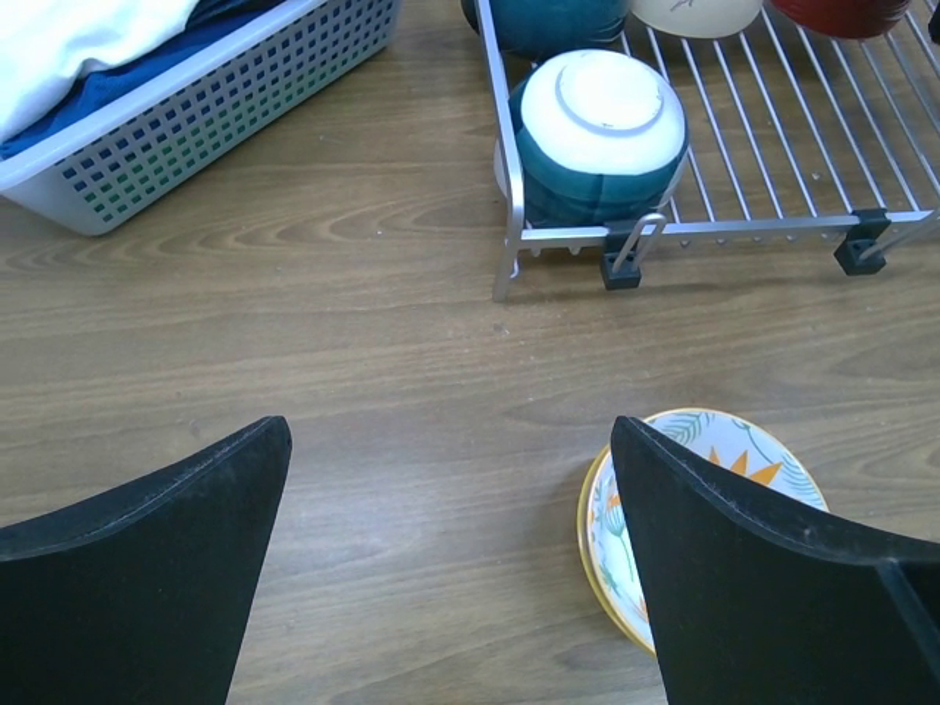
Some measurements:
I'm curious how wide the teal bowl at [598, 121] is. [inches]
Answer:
Approx. 3.8 in
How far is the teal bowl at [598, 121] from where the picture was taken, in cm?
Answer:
Approx. 29.8 cm
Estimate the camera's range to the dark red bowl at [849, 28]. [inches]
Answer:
Approx. 16.7 in
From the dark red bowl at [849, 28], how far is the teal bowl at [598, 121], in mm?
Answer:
Approx. 278 mm
